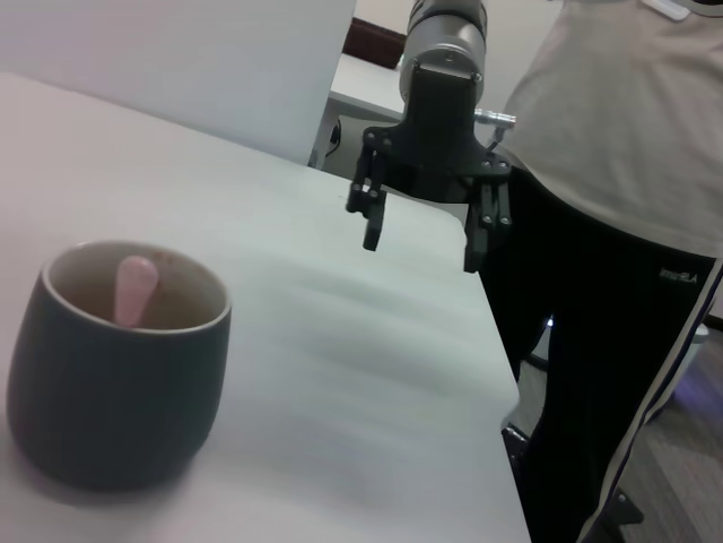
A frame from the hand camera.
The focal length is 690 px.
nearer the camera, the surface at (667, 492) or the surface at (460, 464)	surface at (460, 464)
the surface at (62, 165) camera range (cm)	60.7
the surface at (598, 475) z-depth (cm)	102.4
